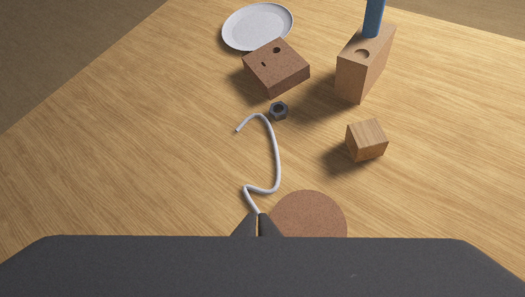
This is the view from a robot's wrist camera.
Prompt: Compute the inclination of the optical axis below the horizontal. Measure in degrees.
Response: 59

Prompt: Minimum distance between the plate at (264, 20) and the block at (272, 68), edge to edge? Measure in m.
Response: 0.01

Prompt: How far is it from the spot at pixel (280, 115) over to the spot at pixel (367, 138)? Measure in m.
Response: 0.13

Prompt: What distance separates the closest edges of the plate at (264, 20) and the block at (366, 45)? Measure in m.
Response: 0.13

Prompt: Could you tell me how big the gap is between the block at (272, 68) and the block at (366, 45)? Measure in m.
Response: 0.05

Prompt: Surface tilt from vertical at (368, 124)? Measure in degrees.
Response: 90

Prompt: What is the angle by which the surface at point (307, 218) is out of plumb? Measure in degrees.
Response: 90

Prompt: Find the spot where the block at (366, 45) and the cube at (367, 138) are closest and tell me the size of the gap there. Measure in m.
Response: 0.05

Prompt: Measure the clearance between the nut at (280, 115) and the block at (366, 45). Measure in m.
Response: 0.07

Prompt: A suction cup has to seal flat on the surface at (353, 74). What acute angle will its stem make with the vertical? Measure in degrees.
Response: 90

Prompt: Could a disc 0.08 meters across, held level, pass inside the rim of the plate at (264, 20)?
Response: yep

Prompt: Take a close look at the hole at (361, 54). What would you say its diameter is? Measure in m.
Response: 0.02

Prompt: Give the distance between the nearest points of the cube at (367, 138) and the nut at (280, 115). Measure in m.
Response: 0.09

